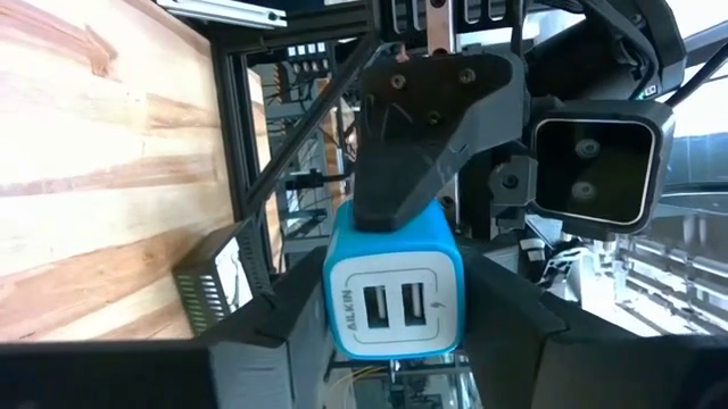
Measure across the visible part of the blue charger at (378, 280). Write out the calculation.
Real size: about 3.2 cm
Endpoints: (323, 280), (463, 280)
Size in the image = 463 - 323 = 140 px
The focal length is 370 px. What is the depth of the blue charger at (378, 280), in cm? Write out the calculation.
Distance from the camera = focal length * real size / size in the image = 370 * 3.2 / 140 = 8.5 cm
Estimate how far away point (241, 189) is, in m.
0.503
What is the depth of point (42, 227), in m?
0.232
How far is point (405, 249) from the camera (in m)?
0.082
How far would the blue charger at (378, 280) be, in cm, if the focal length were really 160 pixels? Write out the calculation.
Distance from the camera = focal length * real size / size in the image = 160 * 3.2 / 140 = 3.7 cm
